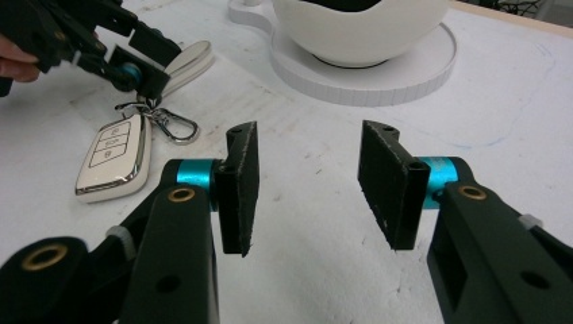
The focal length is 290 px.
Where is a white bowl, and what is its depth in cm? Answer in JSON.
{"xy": [358, 26], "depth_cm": 18.5}
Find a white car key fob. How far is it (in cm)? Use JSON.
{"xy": [112, 157], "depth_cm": 18.9}
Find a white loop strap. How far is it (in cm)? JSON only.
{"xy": [189, 61], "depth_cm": 26.0}
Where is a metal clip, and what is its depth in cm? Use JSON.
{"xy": [172, 124], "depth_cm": 22.5}
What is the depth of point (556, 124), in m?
0.203
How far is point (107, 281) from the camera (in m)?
0.061
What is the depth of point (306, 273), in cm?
14.7
